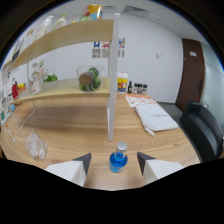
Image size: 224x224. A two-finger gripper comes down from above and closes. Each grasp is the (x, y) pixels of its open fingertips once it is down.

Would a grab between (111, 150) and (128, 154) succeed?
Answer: Yes

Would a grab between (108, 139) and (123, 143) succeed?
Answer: No

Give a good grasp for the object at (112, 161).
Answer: [[108, 153], [130, 156]]

